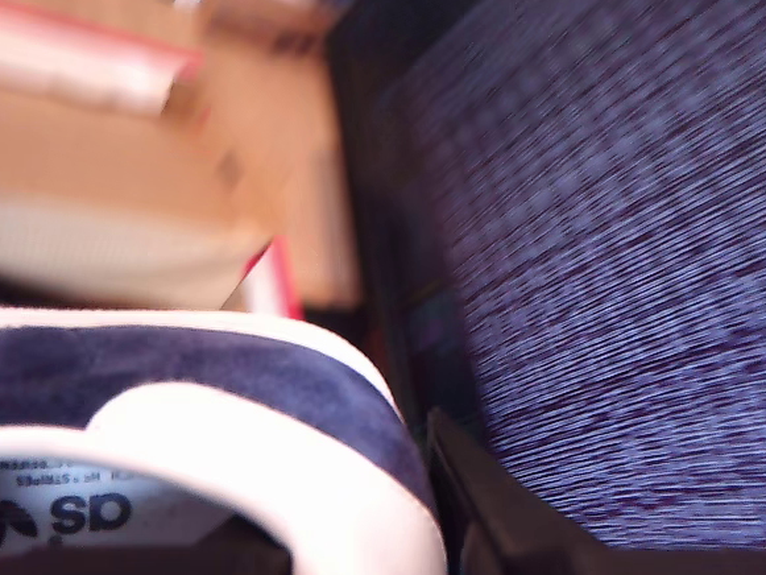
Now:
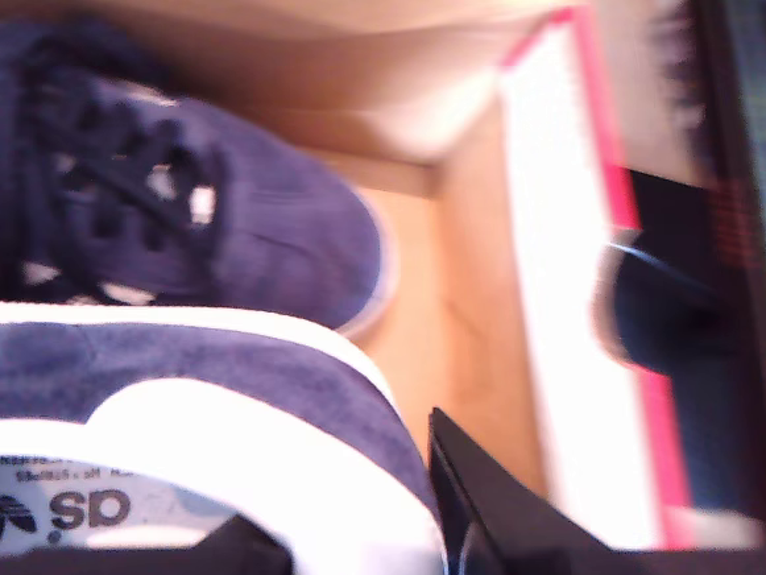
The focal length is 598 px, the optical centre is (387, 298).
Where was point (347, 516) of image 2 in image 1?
moved
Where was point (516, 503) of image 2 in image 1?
on the gripper
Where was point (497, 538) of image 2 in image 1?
on the gripper
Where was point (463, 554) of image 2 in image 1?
on the gripper
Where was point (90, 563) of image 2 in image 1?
on the gripper
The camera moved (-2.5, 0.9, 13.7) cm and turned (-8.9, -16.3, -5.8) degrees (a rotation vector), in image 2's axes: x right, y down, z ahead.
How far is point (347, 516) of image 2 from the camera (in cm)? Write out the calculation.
In image 1: it moved, so can't triangulate
Depth by eye ≈ 7.5 cm
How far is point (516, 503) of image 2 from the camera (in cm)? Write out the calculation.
In image 1: it moves with the camera, so can't triangulate
Depth by eye ≈ 8.9 cm
